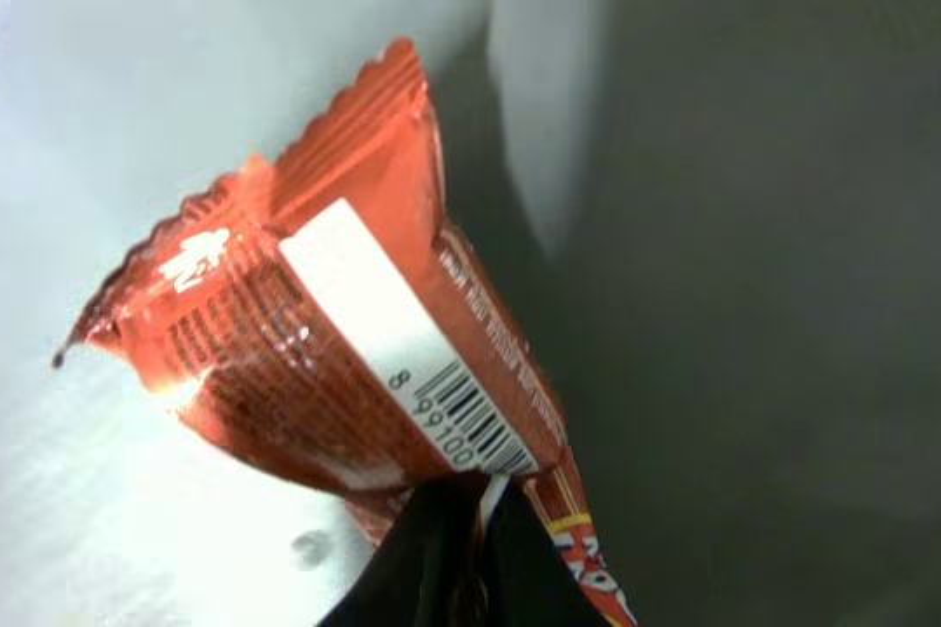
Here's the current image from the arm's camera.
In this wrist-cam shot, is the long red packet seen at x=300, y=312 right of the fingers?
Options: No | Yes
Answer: No
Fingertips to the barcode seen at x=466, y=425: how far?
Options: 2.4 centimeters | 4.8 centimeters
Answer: 2.4 centimeters
